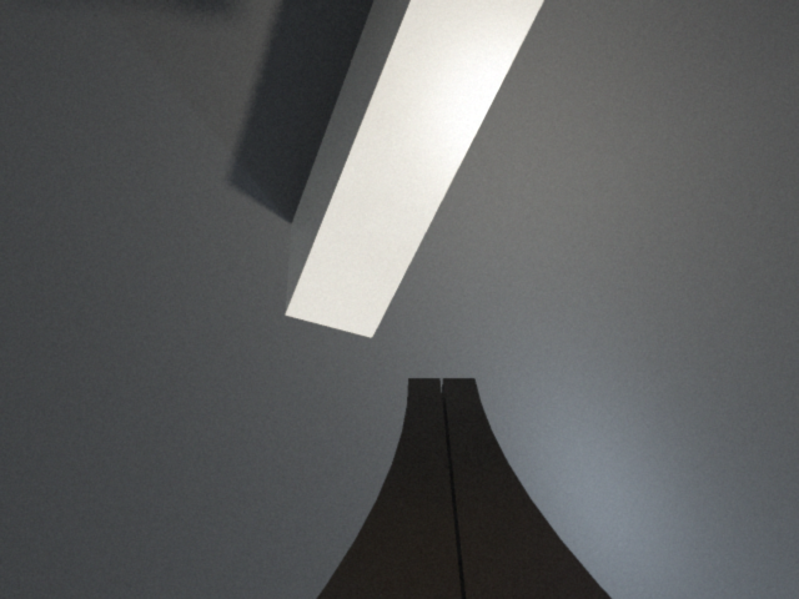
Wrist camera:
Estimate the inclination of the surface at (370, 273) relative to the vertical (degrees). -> 90
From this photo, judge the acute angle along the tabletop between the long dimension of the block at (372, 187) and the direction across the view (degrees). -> 66
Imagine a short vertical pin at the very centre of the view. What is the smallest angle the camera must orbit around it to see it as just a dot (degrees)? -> 36
